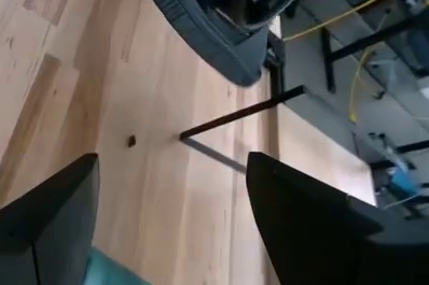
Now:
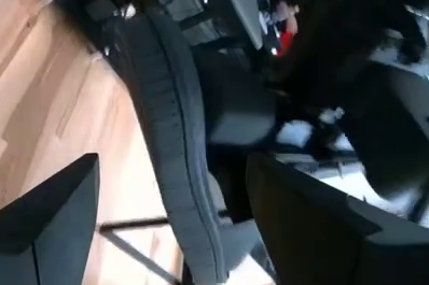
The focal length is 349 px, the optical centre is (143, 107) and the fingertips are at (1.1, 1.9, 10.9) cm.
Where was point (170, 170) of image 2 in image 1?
[180, 23]
